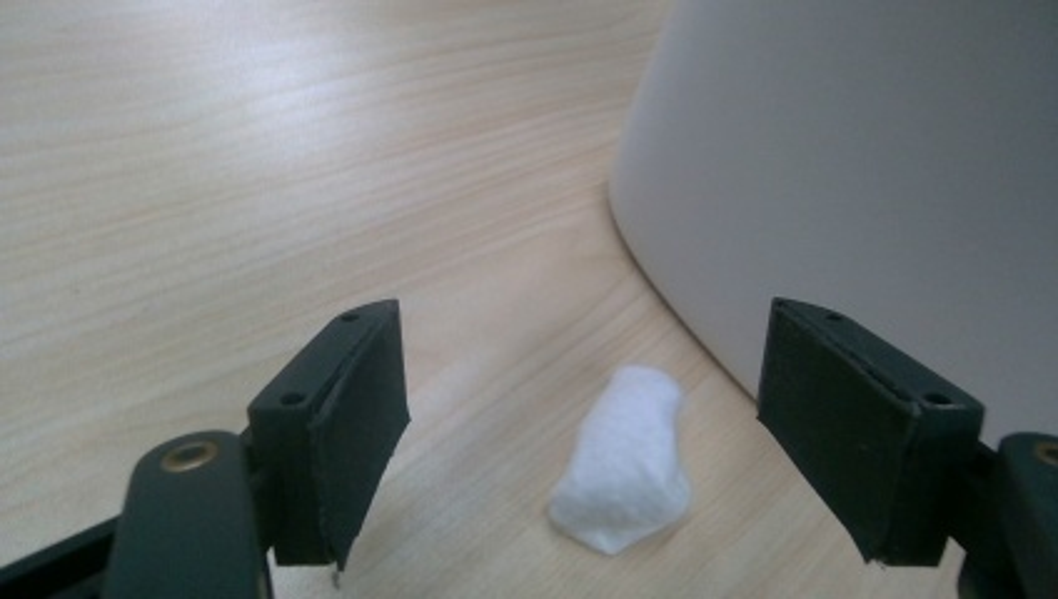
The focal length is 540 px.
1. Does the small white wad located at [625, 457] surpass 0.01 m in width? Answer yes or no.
yes
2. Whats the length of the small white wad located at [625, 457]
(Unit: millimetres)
Maybe 47 mm.
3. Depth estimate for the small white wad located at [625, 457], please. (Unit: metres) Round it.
The depth is 0.13 m.
